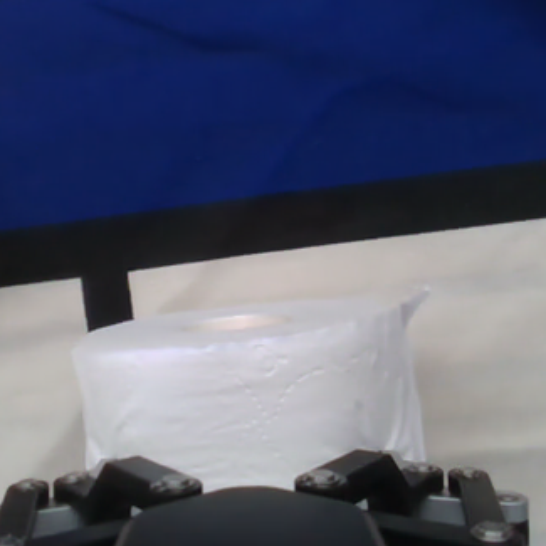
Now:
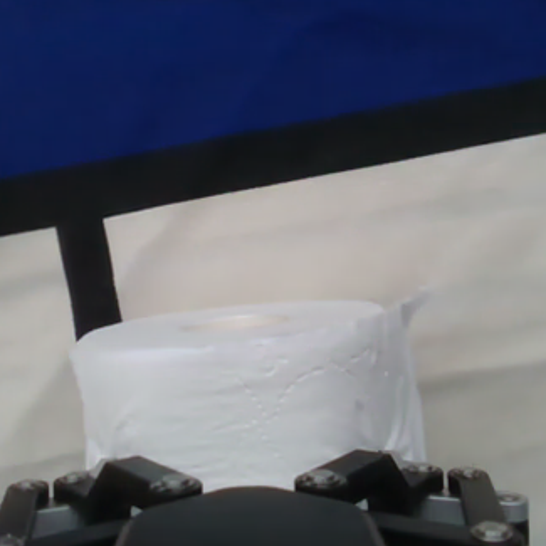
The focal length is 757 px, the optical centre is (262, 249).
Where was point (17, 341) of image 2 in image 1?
[37, 388]
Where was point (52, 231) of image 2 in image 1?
[77, 281]
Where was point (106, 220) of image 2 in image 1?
[131, 274]
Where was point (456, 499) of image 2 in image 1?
on the gripper
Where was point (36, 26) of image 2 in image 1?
[73, 75]
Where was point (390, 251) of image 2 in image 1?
[414, 323]
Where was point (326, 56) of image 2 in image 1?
[362, 121]
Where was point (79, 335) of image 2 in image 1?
hidden
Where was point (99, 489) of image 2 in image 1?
on the gripper
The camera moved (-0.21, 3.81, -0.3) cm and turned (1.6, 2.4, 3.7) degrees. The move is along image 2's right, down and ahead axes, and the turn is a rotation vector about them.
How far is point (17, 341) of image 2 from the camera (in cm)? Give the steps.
In image 1: (37, 388)
Lens distortion: small
Corrected for the turn = (37, 388) rotated by (-1.6, -2.4, -3.7) degrees = (11, 428)
Shift in y = 428 - 341 = 87 px
Pixels from centre = 428 - 249 = 179 px
Depth = (focal length * move down - pixels from centre * move ahead) / shift = (757 * 3.81 - 179 * (-0.3)) / 87 = (2884.17 - (-53.7)) / 87 = 2937.87 / 87 = 33.8 cm
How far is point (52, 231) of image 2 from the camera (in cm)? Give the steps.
In image 1: (77, 281)
Lens distortion: small
Corrected for the turn = (77, 281) rotated by (-1.6, -2.4, -3.7) degrees = (46, 316)
Shift in y = 316 - 231 = 85 px
Pixels from centre = 316 - 249 = 67 px
Depth = (focal length * move down - pixels from centre * move ahead) / shift = (757 * 3.81 - 67 * (-0.3)) / 85 = (2884.17 - (-20.1)) / 85 = 2904.27 / 85 = 34.2 cm
